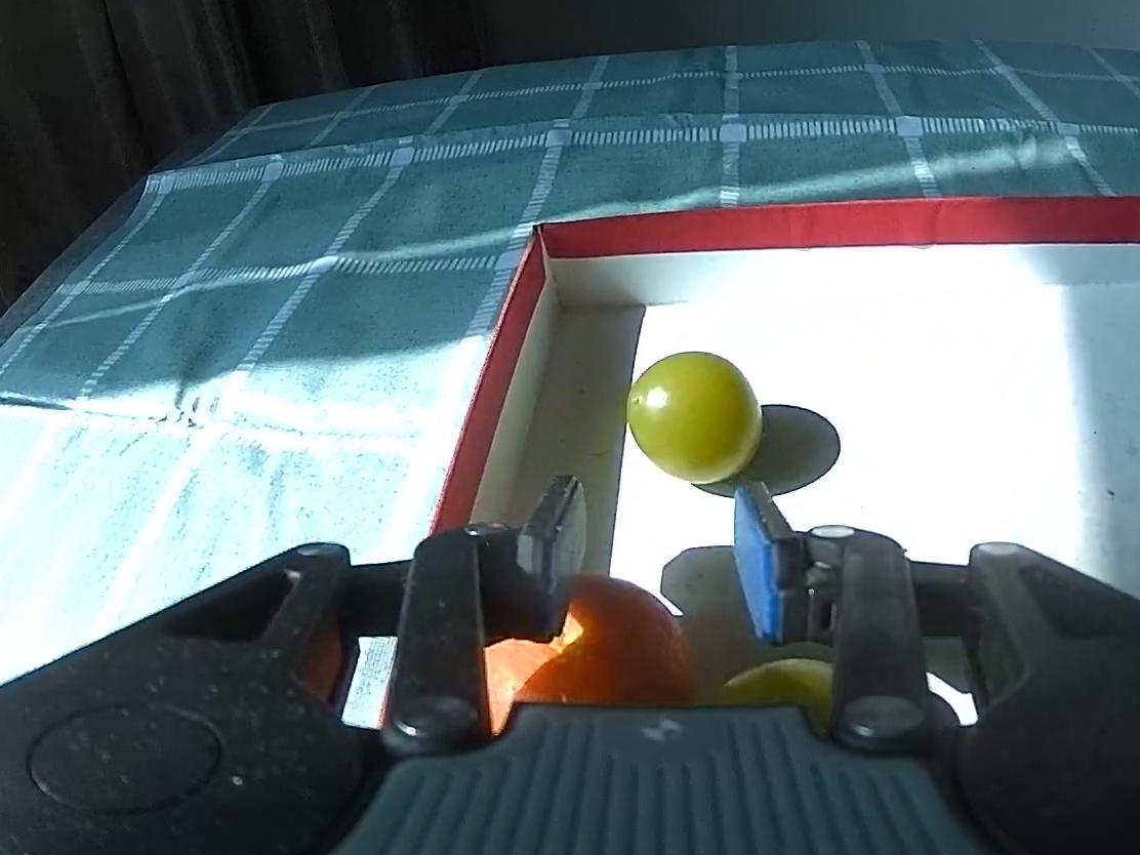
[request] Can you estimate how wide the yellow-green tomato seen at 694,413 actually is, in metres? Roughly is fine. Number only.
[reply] 0.03
